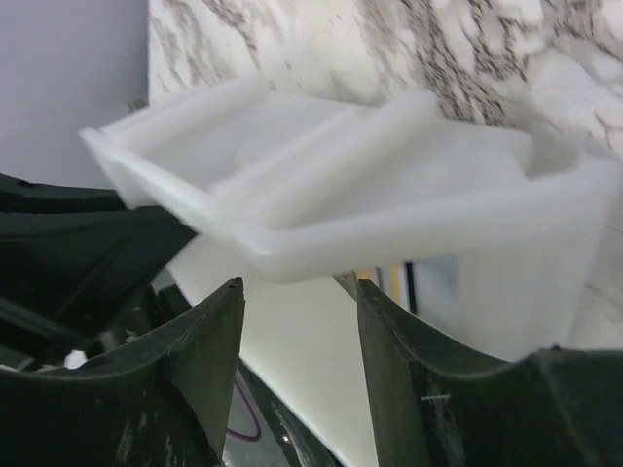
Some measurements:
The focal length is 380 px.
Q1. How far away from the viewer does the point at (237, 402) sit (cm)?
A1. roughly 55.4 centimeters

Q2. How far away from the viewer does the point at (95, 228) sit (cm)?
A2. roughly 17.0 centimeters

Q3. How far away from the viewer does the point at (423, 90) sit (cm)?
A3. roughly 16.3 centimeters

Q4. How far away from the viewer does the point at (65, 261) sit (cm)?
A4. roughly 17.1 centimeters

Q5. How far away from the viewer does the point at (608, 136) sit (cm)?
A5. roughly 11.7 centimeters

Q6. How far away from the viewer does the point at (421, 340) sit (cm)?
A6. roughly 8.5 centimeters

